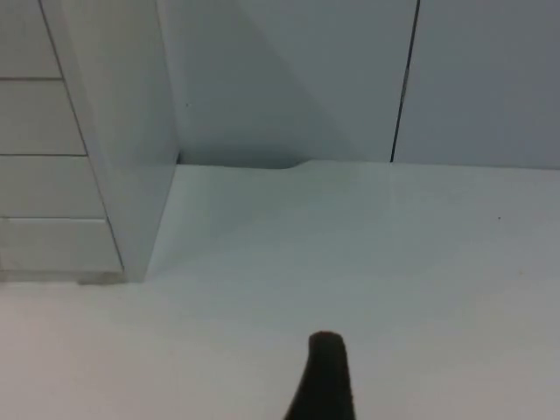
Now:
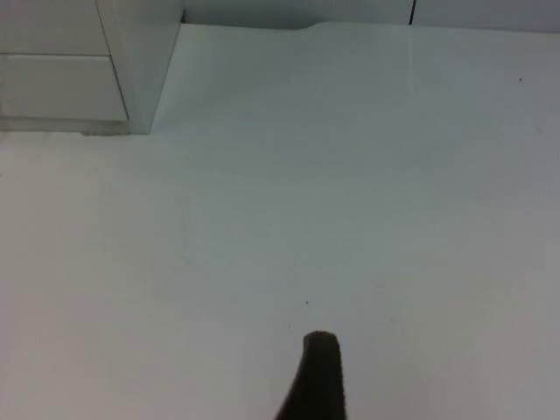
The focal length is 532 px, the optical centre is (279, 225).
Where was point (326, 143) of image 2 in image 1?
[316, 287]
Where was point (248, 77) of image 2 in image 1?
[240, 218]
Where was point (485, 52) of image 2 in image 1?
[464, 187]
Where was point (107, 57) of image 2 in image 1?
[103, 219]
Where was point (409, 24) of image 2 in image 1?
[391, 162]
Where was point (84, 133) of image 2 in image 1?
[80, 282]
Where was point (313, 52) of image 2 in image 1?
[302, 191]
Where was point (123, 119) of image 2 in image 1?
[119, 271]
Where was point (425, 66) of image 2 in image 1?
[408, 203]
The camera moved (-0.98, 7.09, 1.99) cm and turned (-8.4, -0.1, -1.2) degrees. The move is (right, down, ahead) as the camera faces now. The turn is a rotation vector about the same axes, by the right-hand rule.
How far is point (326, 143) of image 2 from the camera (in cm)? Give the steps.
In image 1: (316, 287)
Lens distortion: small
With the camera's turn undone = (316, 287) rotated by (8.4, 0.1, 1.2) degrees = (316, 209)
Parallax in y = 209 - 143 = 66 px
Pixels from centre = 209 - 225 = -16 px
Depth = (focal length * move down - pixels from centre * move ahead) / parallax = (532 * 7.09 - (-16) * 1.99) / 66 = (3771.88 - (-31.84)) / 66 = 3803.72 / 66 = 57.6 cm
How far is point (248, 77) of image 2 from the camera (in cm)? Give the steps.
In image 1: (240, 218)
Lens distortion: small
With the camera's turn undone = (240, 218) rotated by (8.4, 0.1, 1.2) degrees = (241, 138)
Parallax in y = 138 - 77 = 61 px
Pixels from centre = 138 - 225 = -87 px
Depth = (focal length * move down - pixels from centre * move ahead) / parallax = (532 * 7.09 - (-87) * 1.99) / 61 = (3771.88 - (-173.13)) / 61 = 3945.01 / 61 = 64.7 cm
